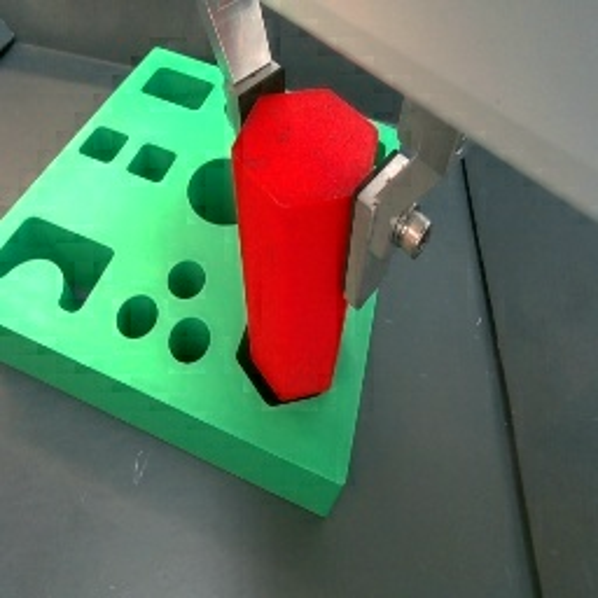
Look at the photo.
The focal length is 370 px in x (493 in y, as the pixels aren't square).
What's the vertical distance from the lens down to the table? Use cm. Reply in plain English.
The camera is at 22.3 cm.

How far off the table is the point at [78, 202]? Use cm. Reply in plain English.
It's 5.0 cm up.

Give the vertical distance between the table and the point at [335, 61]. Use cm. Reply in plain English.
Its height is 3.5 cm.

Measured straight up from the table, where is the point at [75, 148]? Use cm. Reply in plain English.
Its height is 5.0 cm.

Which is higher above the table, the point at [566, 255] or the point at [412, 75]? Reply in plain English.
It's the point at [412, 75].

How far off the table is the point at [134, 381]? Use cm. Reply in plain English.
It's 5.0 cm up.

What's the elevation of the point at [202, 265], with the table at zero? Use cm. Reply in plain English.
It's 5.0 cm up.

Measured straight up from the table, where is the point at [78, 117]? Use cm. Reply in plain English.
Its height is 0.0 cm.

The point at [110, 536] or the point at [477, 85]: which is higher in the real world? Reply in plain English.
It's the point at [477, 85].

